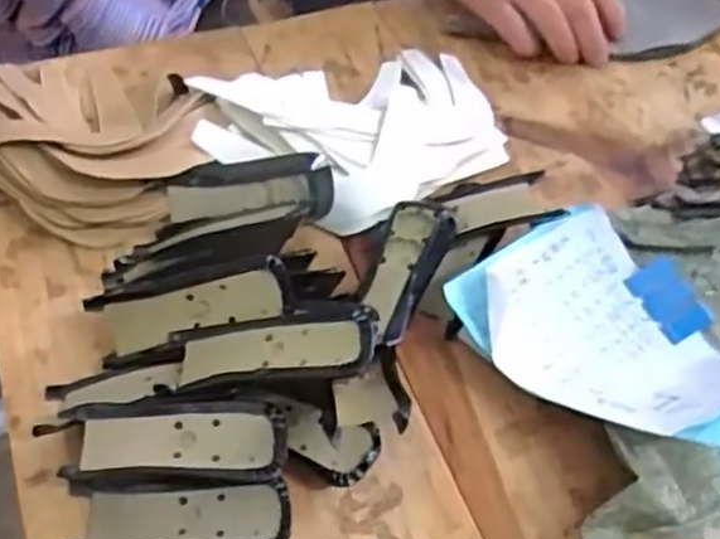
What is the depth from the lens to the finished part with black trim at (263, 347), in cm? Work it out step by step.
Opposite edges: (177, 376), (377, 331)
Physical size across the line of sight ~ 11.2 cm
Apparent size = sqrt((377 - 177)**2 + (376 - 331)**2) = 205 px
Focal length ~ 800 px
Depth = focal length * physical size / apparent size = 800 * 11.2 / 205 = 43.7 cm
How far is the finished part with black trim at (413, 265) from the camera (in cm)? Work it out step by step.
Opposite edges: (447, 208), (374, 344)
Physical size across the line of sight ~ 9.6 cm
Apparent size = sqrt((447 - 374)**2 + (344 - 208)**2) = 154 px
Depth = focal length * physical size / apparent size = 800 * 9.6 / 154 = 49.9 cm
